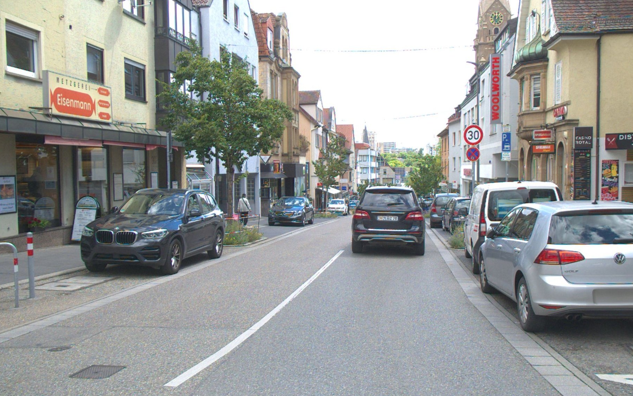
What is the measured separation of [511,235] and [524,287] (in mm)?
1126

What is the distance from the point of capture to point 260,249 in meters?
16.6

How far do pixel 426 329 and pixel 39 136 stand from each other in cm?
1070

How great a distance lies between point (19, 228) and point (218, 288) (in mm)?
7477

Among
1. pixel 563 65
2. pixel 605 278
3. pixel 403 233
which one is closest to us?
pixel 605 278

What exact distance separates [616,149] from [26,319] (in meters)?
21.2

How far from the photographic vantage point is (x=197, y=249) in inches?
505

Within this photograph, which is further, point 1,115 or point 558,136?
point 558,136

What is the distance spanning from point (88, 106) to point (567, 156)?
17.7 m

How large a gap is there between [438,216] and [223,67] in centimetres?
1236

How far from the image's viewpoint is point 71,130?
47.6 feet

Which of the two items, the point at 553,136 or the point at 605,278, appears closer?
the point at 605,278

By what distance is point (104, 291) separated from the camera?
943cm

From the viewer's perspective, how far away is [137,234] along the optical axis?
10969 mm

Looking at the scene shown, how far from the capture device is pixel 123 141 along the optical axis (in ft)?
56.5

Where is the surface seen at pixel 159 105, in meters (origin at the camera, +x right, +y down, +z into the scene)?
(-6.07, -3.42, 21.91)

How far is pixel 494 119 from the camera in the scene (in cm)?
3416

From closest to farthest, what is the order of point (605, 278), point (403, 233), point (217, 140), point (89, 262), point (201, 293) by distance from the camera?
point (605, 278) < point (201, 293) < point (89, 262) < point (403, 233) < point (217, 140)

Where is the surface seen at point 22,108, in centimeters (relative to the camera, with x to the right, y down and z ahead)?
(-736, -213, 1422)

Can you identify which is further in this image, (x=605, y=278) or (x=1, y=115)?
(x=1, y=115)

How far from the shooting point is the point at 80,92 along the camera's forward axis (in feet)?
49.4

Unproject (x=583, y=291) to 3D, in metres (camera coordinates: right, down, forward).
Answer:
(2.81, 0.93, 5.89)

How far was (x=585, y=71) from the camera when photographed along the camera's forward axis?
21.9 meters
